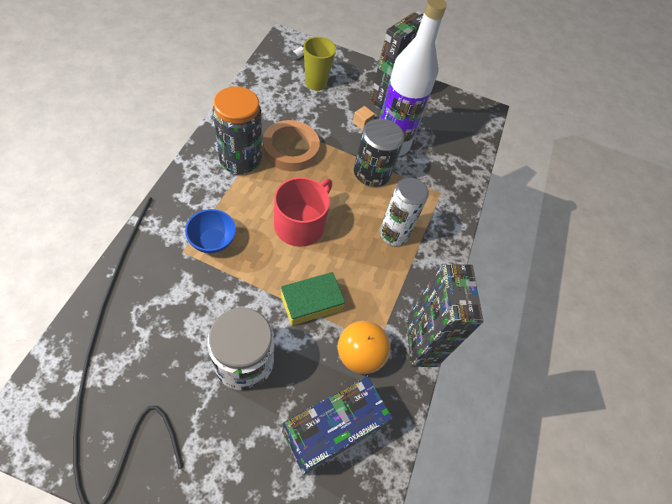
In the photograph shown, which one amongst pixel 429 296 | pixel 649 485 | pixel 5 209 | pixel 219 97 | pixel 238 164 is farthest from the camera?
pixel 5 209

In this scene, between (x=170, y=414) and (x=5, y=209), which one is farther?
(x=5, y=209)

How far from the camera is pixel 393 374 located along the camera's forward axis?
0.744 metres

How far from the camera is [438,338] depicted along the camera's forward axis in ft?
2.103

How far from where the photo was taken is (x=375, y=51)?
88.84 inches

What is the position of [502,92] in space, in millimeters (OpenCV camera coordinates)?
(764, -729, 2222)

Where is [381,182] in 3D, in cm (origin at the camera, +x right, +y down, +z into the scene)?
(8.6, -13.0, 90.8)

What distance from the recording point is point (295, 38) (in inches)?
43.64

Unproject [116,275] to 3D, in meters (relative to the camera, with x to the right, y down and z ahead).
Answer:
(-0.346, 0.038, 0.764)

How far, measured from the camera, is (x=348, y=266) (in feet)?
2.714

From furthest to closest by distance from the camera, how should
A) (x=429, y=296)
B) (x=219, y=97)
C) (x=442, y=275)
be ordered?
1. (x=219, y=97)
2. (x=429, y=296)
3. (x=442, y=275)

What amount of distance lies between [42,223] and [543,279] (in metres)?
1.737

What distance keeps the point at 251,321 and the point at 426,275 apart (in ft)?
1.105

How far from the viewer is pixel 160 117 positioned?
190.0 centimetres

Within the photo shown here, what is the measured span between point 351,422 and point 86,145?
161.4cm

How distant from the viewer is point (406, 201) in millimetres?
746

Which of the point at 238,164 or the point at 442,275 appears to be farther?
the point at 238,164

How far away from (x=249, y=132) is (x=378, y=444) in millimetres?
528

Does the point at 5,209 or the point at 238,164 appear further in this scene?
the point at 5,209

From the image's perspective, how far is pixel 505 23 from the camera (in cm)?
249.3

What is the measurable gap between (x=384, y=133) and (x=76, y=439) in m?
0.656

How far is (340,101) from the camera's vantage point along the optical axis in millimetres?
1025

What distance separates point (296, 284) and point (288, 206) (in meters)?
0.172
